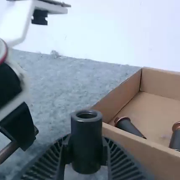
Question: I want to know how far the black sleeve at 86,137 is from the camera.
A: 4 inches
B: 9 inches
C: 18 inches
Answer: A

